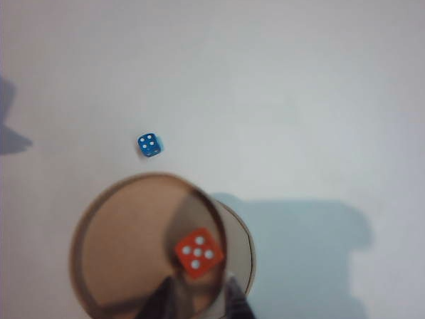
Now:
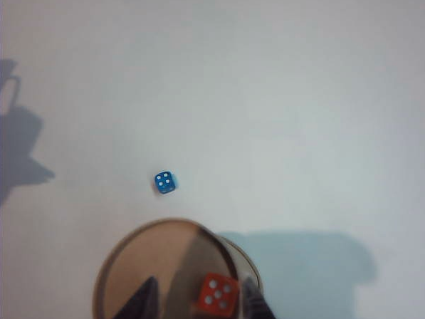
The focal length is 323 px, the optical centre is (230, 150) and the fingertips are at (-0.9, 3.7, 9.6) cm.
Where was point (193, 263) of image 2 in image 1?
[176, 218]
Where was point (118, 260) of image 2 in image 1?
[98, 215]
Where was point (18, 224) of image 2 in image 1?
out of view
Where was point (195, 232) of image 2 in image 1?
[179, 187]
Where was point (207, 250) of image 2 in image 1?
[192, 206]
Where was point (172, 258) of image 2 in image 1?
[155, 213]
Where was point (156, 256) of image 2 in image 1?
[138, 211]
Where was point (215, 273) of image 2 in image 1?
[199, 228]
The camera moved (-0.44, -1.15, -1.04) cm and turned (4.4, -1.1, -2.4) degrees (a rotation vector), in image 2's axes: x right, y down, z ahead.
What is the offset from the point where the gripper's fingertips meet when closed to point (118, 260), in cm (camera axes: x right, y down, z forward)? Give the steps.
Match in image 1: (98, 215)
Lens distortion: small
Without the rotation = (98, 215) rotated by (-4.4, 1.1, 2.4) degrees = (100, 235)
Parallax in y = 235 - 260 = -25 px
Pixels from centre = 235 - 150 = 85 px
Depth = (focal length × move down - pixels from centre × move ahead) / parallax = (323 × (-1.15) - 85 × (-1.04)) / (-25) = (-371.45 - (-88.4)) / (-25) = -283.05 / (-25) = 11.3 cm
Right of the camera = (x - centre x) × depth / focal length = (118 - 230) × 11.3 / 323 = -3.9 cm
Down from the camera = (y - centre y) × depth / focal length = (260 - 150) × 11.3 / 323 = 3.8 cm
From the fingertips = (right, down, depth) - fingertips = (-3.9, 3.8, 11.3) - (-0.9, 3.7, 9.6) = (-3.0, 0.1, 1.7) cm
Would the fingertips close on that exact spot? maybe
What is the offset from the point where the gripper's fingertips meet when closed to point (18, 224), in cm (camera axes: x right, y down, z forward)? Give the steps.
Match in image 1: out of view, so can't triangulate
Depth by eye ≈ 22.3 cm
Right of the camera = (x - centre x) × depth / focal length = (18 - 230) × 22.3 / 323 = -14.6 cm
Down from the camera = (y - centre y) × depth / focal length = (224 - 150) × 22.3 / 323 = 5.1 cm
From the fingertips = (right, down, depth) - fingertips = (-14.6, 5.1, 22.3) - (-0.9, 3.7, 9.6) = (-13.7, 1.4, 12.7) cm
Would the fingertips close on that exact spot? no
